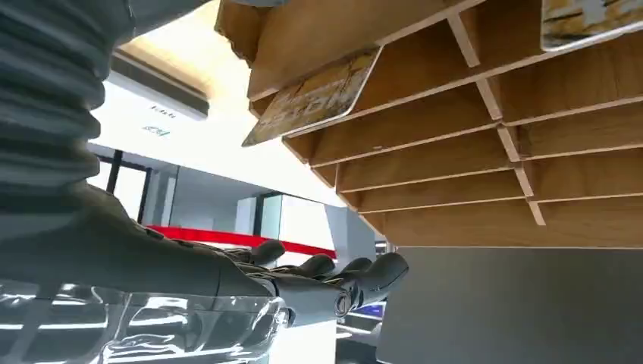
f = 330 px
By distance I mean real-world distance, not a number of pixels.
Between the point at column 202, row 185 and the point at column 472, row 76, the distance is 153 inches.
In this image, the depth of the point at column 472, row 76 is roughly 4 inches.
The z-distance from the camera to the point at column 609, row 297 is 9 inches.
